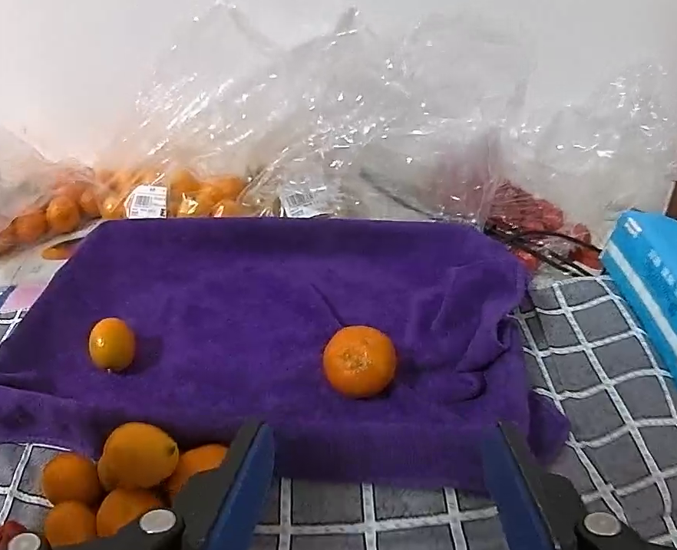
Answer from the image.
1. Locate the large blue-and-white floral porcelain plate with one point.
I don't see the large blue-and-white floral porcelain plate anywhere in the frame.
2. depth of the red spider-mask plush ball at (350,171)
I can't find the red spider-mask plush ball in this picture.
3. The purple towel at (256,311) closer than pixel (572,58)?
yep
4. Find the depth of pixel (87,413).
22.3 centimeters
